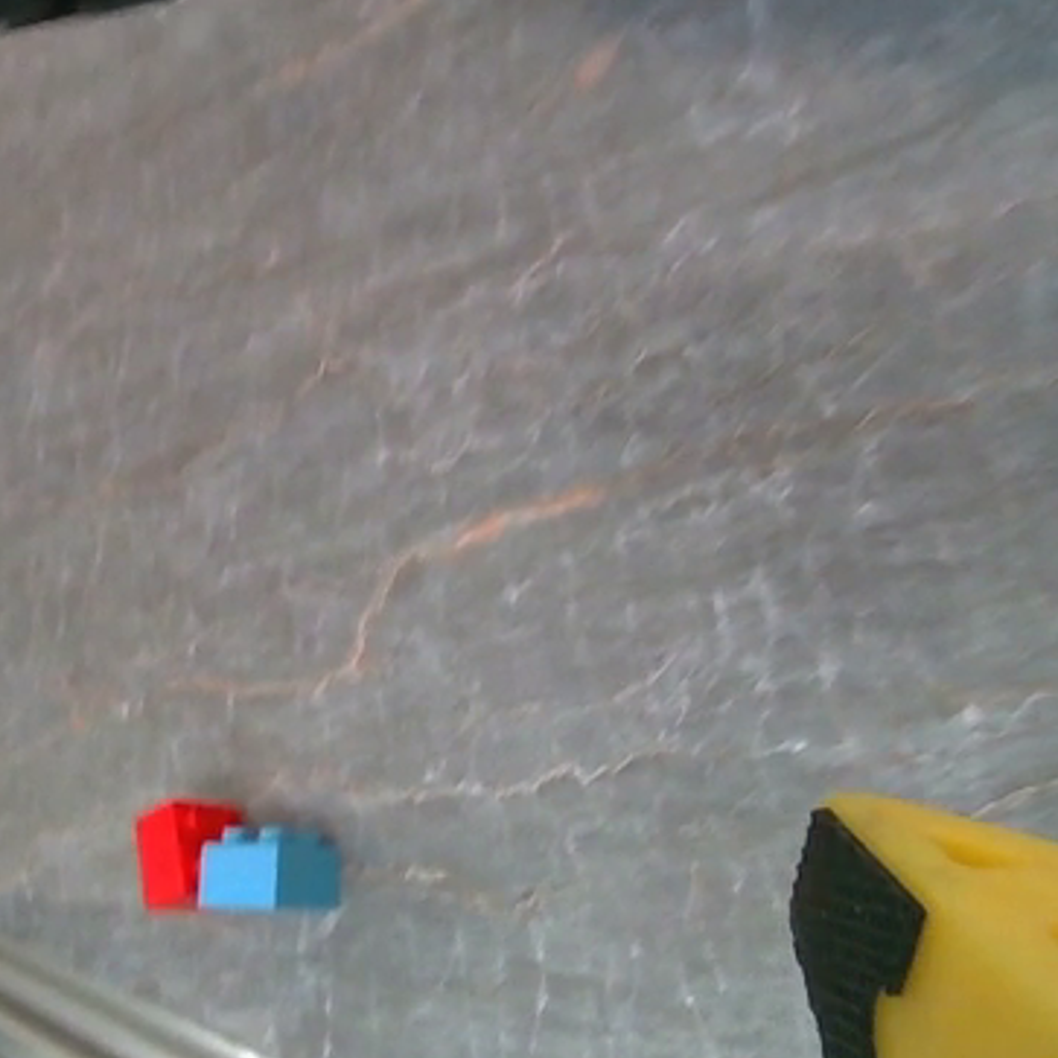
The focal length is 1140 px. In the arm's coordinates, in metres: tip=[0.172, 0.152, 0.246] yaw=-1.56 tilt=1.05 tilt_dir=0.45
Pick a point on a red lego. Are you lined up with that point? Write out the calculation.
Red lego: pixel (173, 832)
Spot straight below the gripper: (978, 915)
Error right in the image ≈ -0.231 m
Error up in the image ≈ 0.029 m
Image right, in the arm's axes = (cos(yaw), sin(yaw)) = (cos(-1.56), sin(-1.56)) = (0.011, -1.000)
Image up, in the arm's axes = (-sin(yaw), cos(yaw)) = (1.000, 0.011)
Move = error right × image right + error up × image up = -0.231 × (0.011, -1.000) + 0.029 × (1.000, 0.011) = (0.026, 0.231) m
Target = tip + move = (0.172, 0.152) + (0.026, 0.231) = (0.198, 0.383) m
Distance to move = √(0.026² + 0.231²) = 0.232 m
Lined up (within 0.02 m)? 0.232 ≥ 0.02, so no
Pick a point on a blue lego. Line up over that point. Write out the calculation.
Blue lego: pixel (263, 870)
Spot straight below the gripper: (978, 915)
Error right in the image ≈ -0.193 m
Error up in the image ≈ 0.017 m
Image right, in the arm's axes = (cos(yaw), sin(yaw)) = (cos(-1.56), sin(-1.56)) = (0.011, -1.000)
Image up, in the arm's axes = (-sin(yaw), cos(yaw)) = (1.000, 0.011)
Move = error right × image right + error up × image up = -0.193 × (0.011, -1.000) + 0.017 × (1.000, 0.011) = (0.015, 0.193) m
Target = tip + move = (0.172, 0.152) + (0.015, 0.193) = (0.187, 0.345) m
Distance to move = √(0.015² + 0.193²) = 0.194 m
Lined up before moving (within 0.02 m)? 0.194 ≥ 0.02, so no
